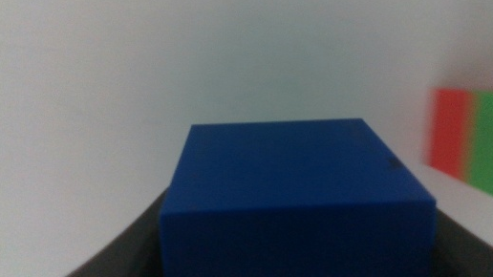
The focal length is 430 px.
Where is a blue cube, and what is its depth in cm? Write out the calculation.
Position in the image: (295, 201)
Edges: (165, 198), (433, 198)
Span in pixels = 433 - 165 = 268 px
Real span ≈ 6.3 cm
Depth = focal length × real span / span in pixels = 430 × 6.3 / 268 = 10.1 cm
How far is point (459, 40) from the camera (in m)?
0.27
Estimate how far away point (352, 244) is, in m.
0.10
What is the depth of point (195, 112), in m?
0.26
